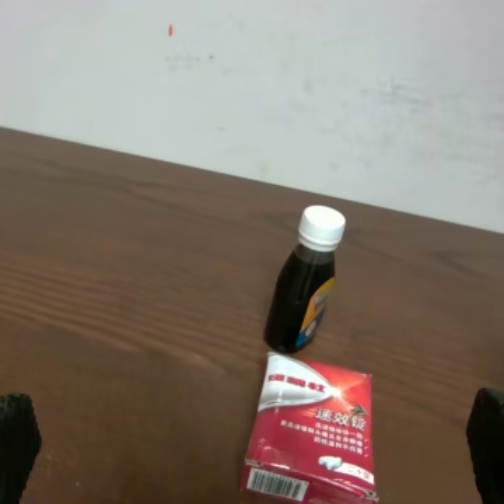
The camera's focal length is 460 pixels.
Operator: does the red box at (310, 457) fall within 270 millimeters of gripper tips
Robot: yes
